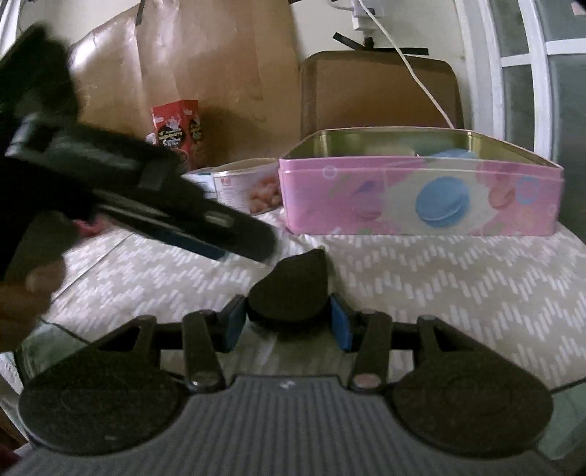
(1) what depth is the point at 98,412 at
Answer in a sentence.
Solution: I'd say 0.036 meters.
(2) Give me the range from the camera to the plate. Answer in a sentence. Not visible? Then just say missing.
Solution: missing
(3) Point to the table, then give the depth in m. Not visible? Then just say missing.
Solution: 458,289, 0.149 meters
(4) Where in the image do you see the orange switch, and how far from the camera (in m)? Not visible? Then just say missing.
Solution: missing
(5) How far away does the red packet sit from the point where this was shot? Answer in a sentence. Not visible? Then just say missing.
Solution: I'd say 0.505 meters.
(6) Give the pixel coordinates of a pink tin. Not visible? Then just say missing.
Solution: 421,198
